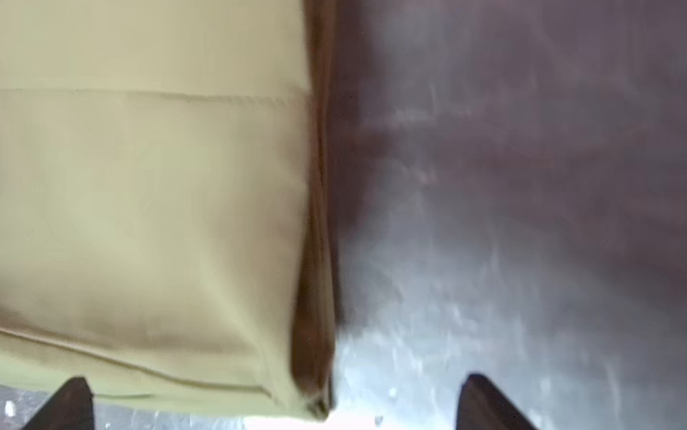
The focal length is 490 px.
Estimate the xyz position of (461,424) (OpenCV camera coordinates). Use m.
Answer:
(0.022, 0.037, 0.107)

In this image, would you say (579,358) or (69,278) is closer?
(579,358)

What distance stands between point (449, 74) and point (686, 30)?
0.177 feet

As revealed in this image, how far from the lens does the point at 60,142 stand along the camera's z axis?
174 millimetres

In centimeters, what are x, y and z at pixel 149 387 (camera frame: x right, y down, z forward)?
(-6.7, 5.3, 16.7)

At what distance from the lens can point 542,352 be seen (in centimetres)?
14.4

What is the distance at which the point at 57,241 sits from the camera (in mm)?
183

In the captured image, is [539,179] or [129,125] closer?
[539,179]

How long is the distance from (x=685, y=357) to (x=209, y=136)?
0.132m

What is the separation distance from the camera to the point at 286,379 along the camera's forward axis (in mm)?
138

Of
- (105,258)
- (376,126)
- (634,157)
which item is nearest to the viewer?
(634,157)

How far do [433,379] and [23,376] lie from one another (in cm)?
16.1

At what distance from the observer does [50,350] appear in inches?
7.21

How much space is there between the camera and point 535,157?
13.9 cm

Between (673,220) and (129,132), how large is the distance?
6.17 inches

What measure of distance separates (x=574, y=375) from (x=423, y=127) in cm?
7.0

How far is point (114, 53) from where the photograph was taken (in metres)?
0.156

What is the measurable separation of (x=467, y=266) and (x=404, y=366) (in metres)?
0.034

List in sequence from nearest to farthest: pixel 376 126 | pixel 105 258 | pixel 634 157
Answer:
pixel 634 157 < pixel 376 126 < pixel 105 258

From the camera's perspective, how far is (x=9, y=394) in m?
0.235

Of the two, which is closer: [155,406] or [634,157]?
[634,157]

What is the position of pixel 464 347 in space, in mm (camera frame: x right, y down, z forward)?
(32, 33, 151)

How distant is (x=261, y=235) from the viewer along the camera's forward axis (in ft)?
0.465
